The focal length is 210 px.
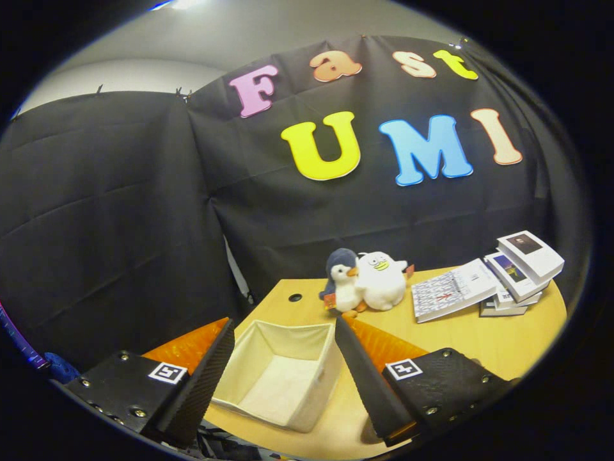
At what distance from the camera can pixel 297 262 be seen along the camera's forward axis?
1.010 meters

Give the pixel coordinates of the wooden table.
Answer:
(483, 339)

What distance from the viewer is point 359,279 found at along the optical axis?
0.578 metres

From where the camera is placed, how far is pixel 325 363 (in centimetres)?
27.9

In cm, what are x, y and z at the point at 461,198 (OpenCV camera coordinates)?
(65.3, -16.0, 69.6)

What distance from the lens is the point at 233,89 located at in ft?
2.694

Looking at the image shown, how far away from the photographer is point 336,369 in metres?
0.342

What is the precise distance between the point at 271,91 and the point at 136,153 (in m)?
0.697

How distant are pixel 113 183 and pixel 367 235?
107.0cm

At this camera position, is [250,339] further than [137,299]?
No

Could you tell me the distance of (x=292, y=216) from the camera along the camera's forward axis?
954mm

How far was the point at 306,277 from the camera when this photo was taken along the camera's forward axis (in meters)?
1.016

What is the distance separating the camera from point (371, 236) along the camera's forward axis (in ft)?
2.869

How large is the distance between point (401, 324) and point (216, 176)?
3.584ft

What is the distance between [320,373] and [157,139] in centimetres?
113.3

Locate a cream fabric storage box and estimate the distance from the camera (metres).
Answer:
[278, 374], 0.398 metres

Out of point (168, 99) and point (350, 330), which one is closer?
point (350, 330)

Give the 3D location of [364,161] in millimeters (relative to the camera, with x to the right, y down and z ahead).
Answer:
(241, -321, 796)
